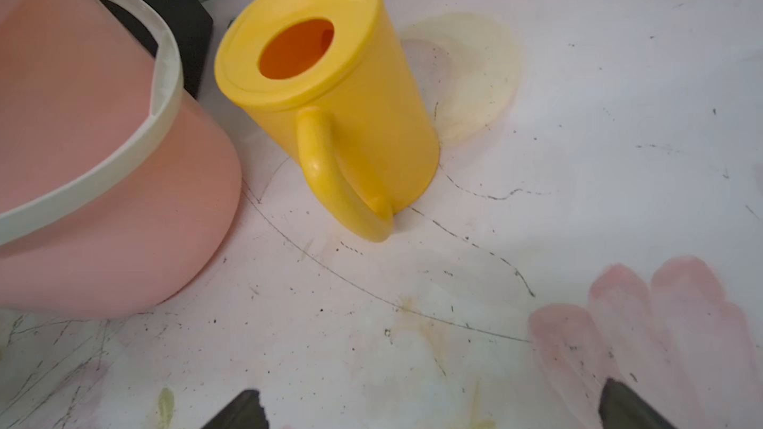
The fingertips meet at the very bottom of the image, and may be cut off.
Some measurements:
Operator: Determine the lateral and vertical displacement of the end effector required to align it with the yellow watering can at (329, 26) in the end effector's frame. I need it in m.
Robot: left by 0.052 m / up by 0.082 m
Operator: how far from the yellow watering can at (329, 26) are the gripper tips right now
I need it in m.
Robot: 0.167 m
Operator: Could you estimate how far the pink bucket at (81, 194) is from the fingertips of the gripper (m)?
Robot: 0.191 m
